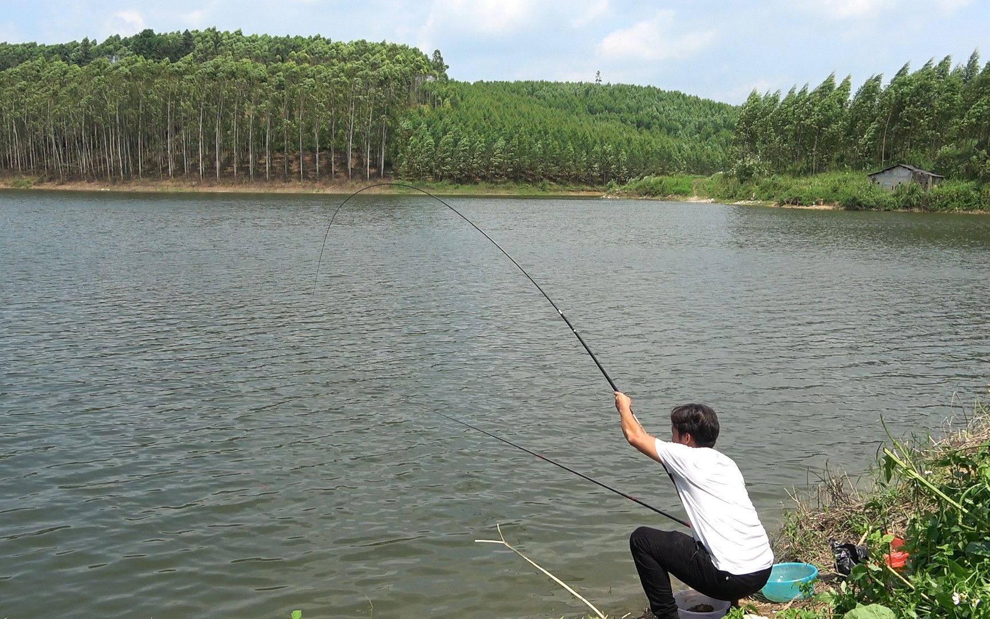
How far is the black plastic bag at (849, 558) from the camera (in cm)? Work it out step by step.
Opposite edges: (833, 557), (869, 557)
Actual size ≈ 24.9 cm
Size in the image = 869 - 833 = 36 px
Focal length ≈ 790 px
Distance = focal length * actual size / size in the image = 790 * 24.9 / 36 = 546.4 cm
